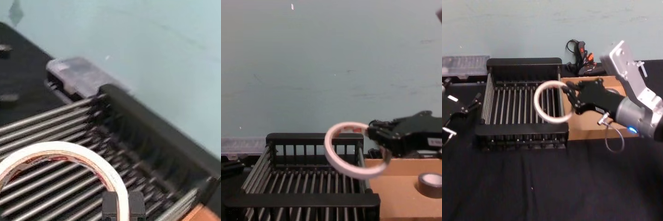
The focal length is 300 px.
the spot at pixel column 62, row 201 distance from viewpoint: 14 inches.
nearer of the spot at pixel column 44, row 68 and the spot at pixel column 218, row 46: The spot at pixel column 218, row 46.
lens-to-spot at pixel column 176, row 163 distance: 15 inches.
range to the spot at pixel column 213, row 220: 14 inches.
the spot at pixel column 212, row 53 camera depth: 16 inches.
